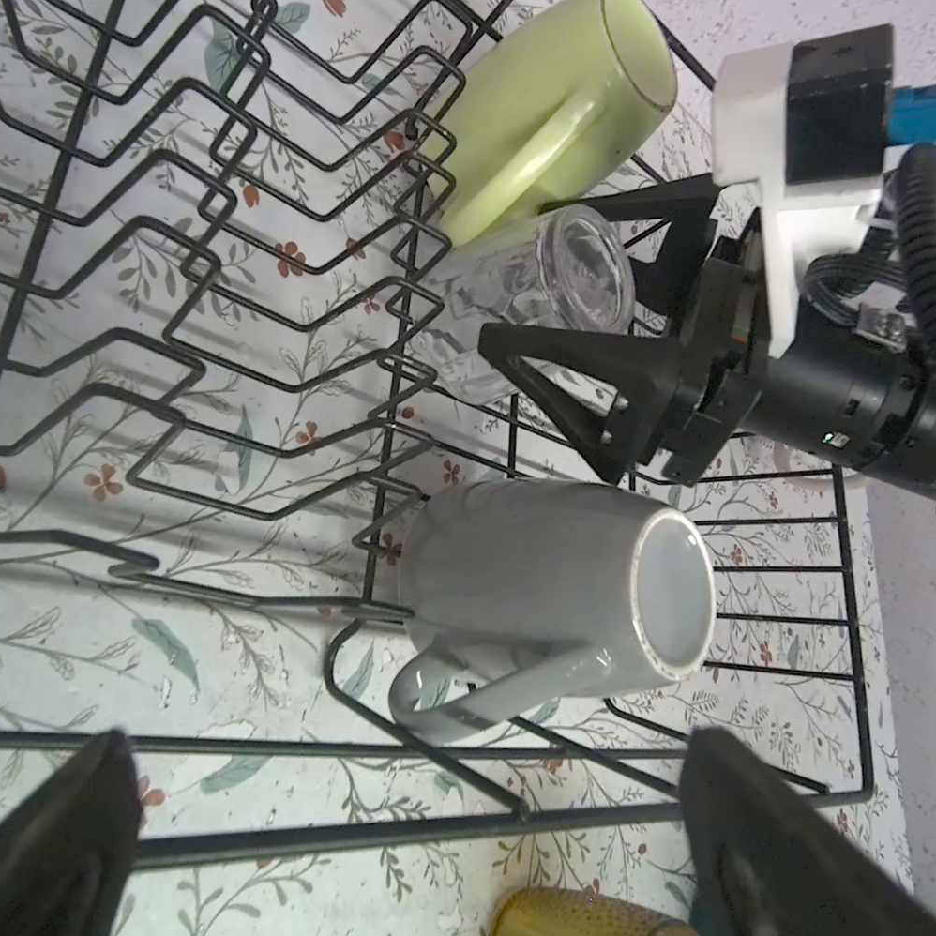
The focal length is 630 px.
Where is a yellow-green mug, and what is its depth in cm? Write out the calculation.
Location: (568, 93)
Edges: (492, 48), (594, 185)
Span in the image = √((594 − 492)² + (185 − 48)²) = 171 px
Actual span ≈ 7.6 cm
Depth = focal length × actual span / span in the image = 630 × 7.6 / 171 = 28.0 cm
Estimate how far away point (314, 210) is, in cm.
29.7
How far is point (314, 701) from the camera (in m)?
0.254
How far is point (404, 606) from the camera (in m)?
0.280
